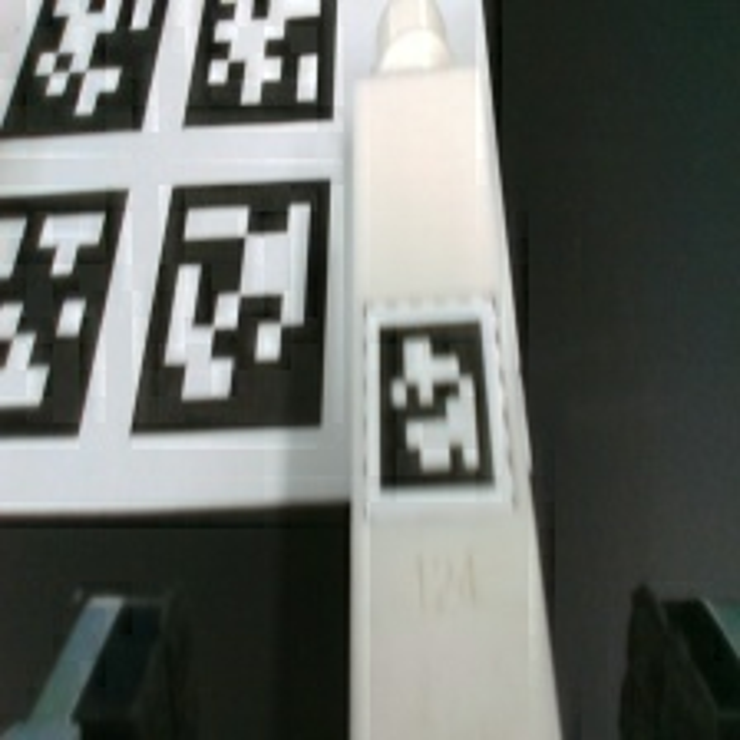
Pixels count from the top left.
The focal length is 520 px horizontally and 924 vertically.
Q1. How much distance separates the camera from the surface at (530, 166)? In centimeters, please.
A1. 15.5 cm.

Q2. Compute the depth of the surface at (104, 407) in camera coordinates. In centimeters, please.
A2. 13.3 cm.

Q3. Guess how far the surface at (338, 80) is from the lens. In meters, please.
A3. 0.170 m.

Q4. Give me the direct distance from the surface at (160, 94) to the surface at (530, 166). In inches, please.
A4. 4.7 in.

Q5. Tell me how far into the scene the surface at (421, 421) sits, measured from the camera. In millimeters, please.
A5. 94 mm.

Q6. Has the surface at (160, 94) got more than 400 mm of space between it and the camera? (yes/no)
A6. No.

